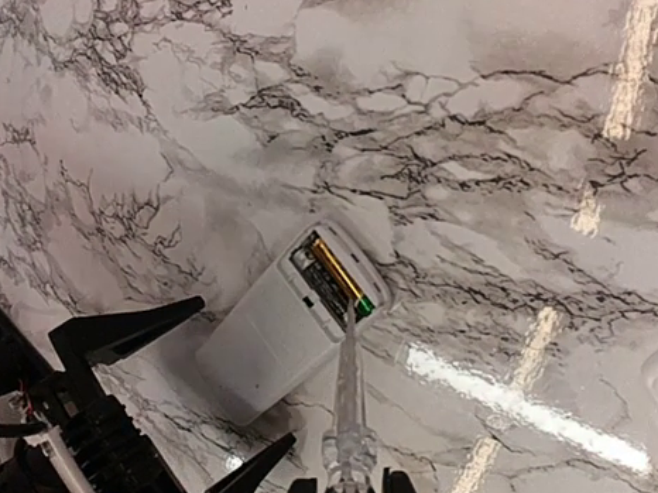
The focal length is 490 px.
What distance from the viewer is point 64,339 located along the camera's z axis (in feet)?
0.713

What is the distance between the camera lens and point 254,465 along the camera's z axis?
23.5cm

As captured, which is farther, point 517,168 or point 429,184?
point 429,184

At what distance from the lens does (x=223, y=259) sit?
10.95 inches

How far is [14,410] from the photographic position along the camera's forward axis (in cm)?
56.8

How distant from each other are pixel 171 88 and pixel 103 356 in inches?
6.51

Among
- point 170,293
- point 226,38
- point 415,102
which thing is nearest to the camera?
point 415,102

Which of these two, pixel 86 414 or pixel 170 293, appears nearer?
pixel 86 414

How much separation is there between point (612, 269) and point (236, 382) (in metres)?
0.199

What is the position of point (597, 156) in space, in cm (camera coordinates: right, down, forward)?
(10.2, -3.5, 16.4)

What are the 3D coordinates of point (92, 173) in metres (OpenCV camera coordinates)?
(-0.184, -0.057, 0.345)

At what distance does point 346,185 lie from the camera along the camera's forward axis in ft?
0.742

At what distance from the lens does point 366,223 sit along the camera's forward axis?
0.734ft

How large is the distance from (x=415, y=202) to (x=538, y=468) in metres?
0.135

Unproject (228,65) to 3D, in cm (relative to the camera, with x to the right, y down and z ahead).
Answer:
(-5.6, -10.0, 25.5)

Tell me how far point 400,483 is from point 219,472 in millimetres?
276

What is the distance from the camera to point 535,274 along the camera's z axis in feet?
0.606

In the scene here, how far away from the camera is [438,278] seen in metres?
0.209

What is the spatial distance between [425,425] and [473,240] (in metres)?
0.094

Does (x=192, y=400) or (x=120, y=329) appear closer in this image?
(x=120, y=329)

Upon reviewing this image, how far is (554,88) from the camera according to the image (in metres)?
0.169

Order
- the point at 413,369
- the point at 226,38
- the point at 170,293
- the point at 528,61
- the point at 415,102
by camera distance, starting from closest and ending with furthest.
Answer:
1. the point at 528,61
2. the point at 415,102
3. the point at 413,369
4. the point at 226,38
5. the point at 170,293

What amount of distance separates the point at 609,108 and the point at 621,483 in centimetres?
16.1
